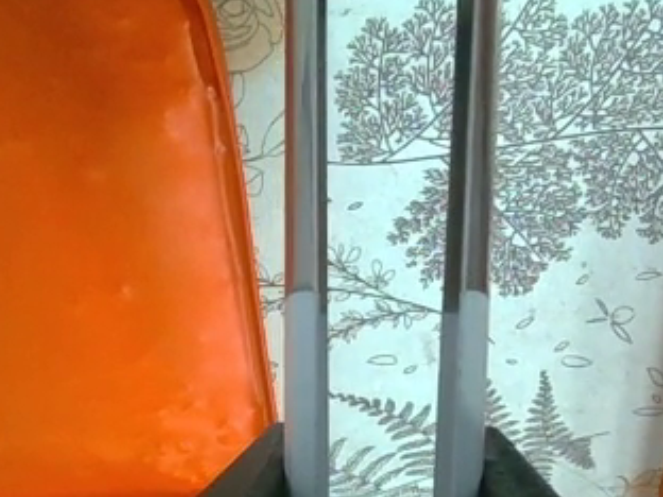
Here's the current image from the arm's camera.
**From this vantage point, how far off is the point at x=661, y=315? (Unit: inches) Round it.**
~11 in

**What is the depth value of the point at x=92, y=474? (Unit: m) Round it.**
~0.29 m

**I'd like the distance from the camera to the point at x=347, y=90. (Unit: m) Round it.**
~0.23 m

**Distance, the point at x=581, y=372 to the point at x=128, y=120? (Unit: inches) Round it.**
~6 in

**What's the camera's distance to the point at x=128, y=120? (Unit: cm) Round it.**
~23 cm

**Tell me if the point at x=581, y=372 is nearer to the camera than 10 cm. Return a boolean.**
false

